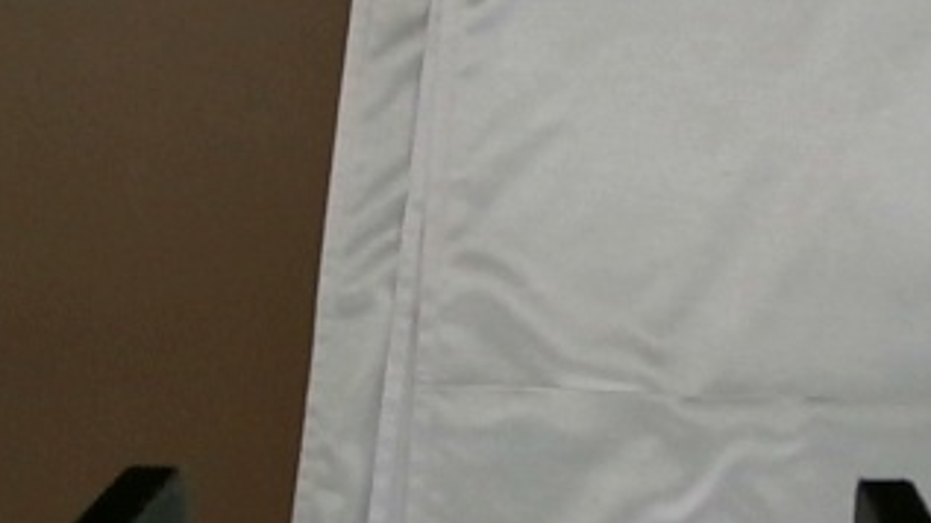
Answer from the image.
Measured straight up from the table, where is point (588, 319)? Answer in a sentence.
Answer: It's 0 centimetres up.
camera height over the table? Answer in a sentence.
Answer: It's 62 centimetres up.
